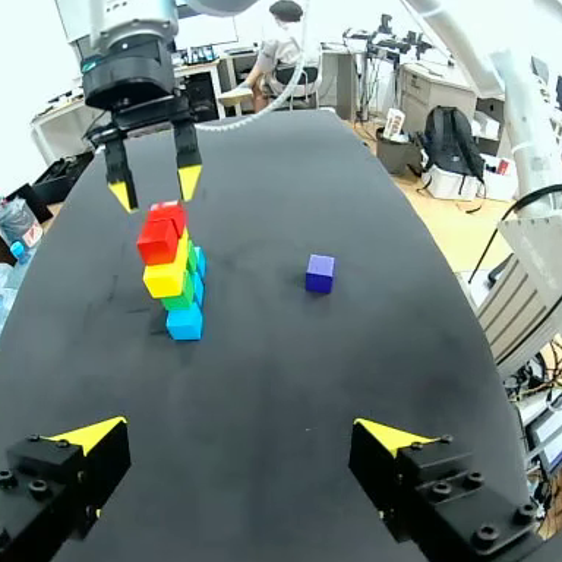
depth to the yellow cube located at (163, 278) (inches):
11.1
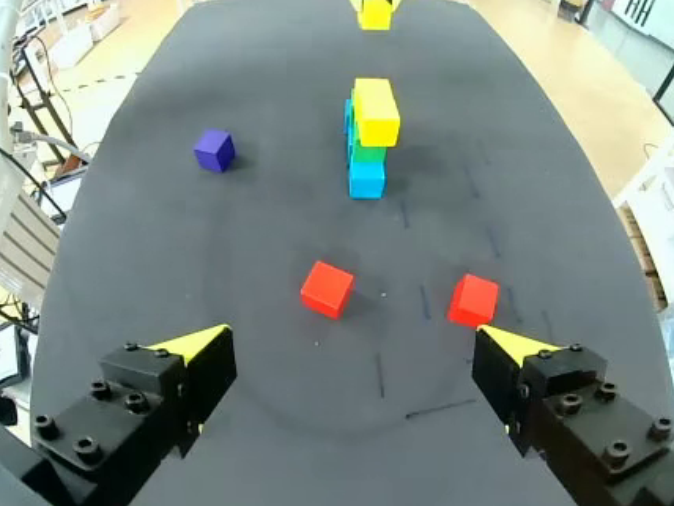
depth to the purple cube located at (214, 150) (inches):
11.9
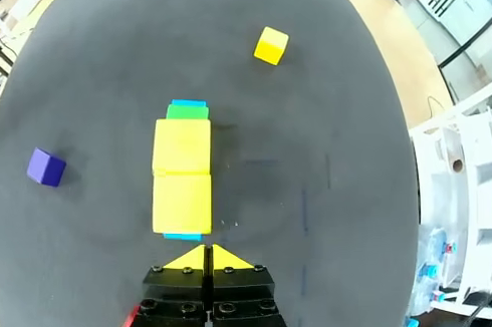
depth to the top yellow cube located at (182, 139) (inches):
4.3
